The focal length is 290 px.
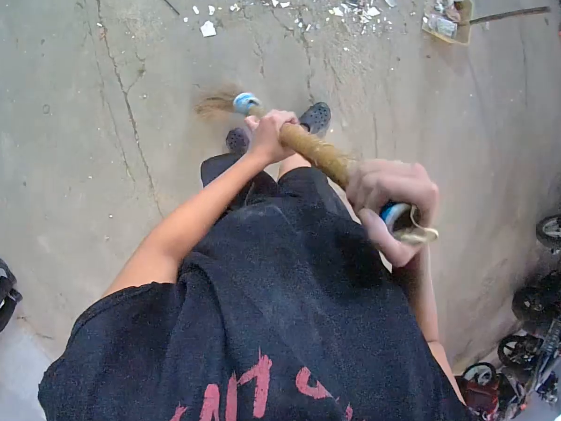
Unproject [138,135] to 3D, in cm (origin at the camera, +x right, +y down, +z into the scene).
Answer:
(-61.2, -33.6, 112.1)

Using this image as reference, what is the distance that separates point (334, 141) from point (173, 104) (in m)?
0.694

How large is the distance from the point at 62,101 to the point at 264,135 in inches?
48.17

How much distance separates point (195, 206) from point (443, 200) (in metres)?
1.467

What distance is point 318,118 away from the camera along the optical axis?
3.664ft

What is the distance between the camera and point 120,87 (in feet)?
3.355

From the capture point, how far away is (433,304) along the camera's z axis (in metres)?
0.302

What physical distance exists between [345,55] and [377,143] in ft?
1.342

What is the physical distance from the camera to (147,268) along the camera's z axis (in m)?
0.280

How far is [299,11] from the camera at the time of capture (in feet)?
3.136

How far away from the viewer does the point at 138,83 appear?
102.9 cm

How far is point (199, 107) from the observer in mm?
1101

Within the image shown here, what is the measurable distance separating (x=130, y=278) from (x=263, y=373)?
0.199 meters

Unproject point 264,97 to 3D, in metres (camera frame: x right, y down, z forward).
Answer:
(-0.055, -0.460, 1.115)

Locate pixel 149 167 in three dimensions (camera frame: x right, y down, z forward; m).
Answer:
(-0.582, -0.198, 1.183)

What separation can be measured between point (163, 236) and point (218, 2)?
1.048m

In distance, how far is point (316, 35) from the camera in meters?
1.004

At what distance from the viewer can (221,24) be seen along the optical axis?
95.4cm
